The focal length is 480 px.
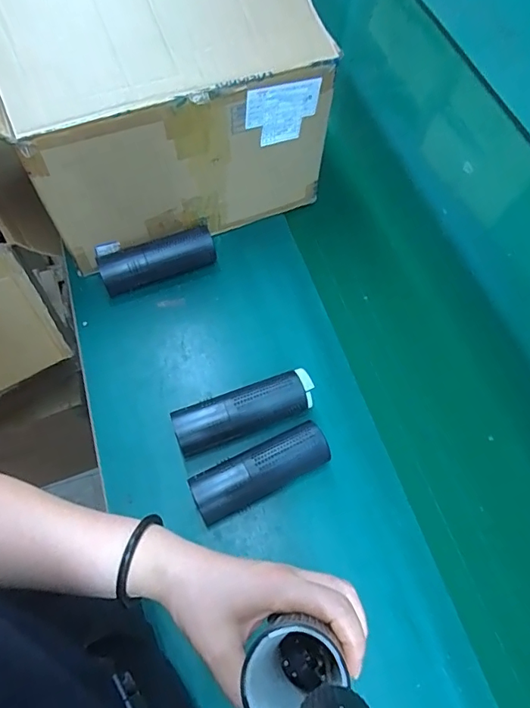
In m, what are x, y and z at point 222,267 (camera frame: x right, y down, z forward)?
(-0.064, -0.130, 0.724)

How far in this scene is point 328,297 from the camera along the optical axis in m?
0.710

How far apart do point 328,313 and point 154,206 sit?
0.285 meters

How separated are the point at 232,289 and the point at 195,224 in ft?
0.351

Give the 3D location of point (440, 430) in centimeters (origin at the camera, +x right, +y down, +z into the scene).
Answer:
(24.5, 10.7, 67.6)

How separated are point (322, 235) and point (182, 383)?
12.37 inches

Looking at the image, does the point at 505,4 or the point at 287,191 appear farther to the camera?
the point at 505,4

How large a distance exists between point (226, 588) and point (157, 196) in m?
0.507

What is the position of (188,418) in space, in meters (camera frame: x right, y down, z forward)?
(-0.090, 0.077, 0.573)

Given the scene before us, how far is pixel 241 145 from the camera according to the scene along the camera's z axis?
622 mm

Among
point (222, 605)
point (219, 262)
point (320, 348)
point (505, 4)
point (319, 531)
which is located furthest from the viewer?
point (505, 4)

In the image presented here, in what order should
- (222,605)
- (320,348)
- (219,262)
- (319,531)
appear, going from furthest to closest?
(219,262), (320,348), (319,531), (222,605)

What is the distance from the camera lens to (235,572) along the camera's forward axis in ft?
1.019

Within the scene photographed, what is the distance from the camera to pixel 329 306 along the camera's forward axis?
70.7 centimetres

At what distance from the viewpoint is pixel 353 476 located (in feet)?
1.947

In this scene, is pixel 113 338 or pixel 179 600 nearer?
pixel 179 600

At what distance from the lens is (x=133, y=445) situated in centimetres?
61.3

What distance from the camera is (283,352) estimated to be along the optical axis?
656 millimetres

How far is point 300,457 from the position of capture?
1.824ft

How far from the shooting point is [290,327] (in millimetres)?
670

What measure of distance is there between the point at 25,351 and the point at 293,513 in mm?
463

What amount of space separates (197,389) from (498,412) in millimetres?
409

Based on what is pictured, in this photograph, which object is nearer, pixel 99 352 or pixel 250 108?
pixel 250 108
